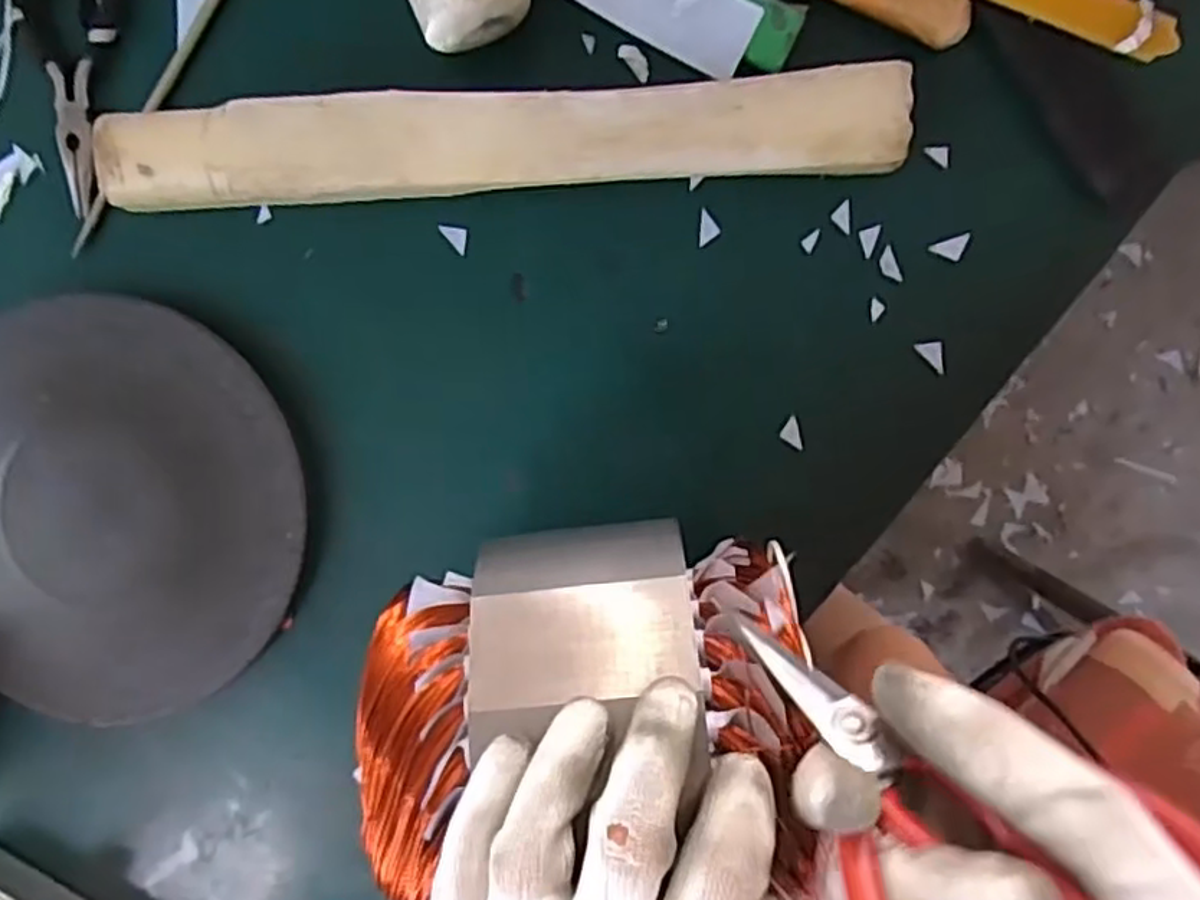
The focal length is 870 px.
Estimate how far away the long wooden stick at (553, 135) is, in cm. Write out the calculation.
Endpoints: (94, 161), (909, 115)
Real span: about 34.6 cm
Span in pixels = sqrt((909 - 94)^2 + (161 - 115)^2) = 816 px
Distance = focal length * real span / span in pixels = 870 * 34.6 / 816 = 36.9 cm
